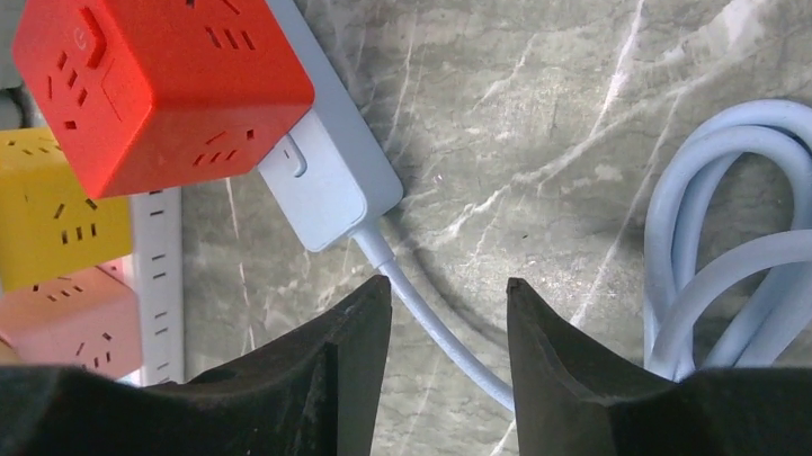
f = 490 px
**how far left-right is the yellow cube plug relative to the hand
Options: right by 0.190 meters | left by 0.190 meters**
left by 0.190 meters

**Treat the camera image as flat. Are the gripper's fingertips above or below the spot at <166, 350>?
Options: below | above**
above

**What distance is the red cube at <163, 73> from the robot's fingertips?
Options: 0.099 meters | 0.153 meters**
0.099 meters

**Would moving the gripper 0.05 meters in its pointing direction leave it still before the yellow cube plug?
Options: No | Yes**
Yes

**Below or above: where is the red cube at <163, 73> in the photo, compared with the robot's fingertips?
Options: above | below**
above

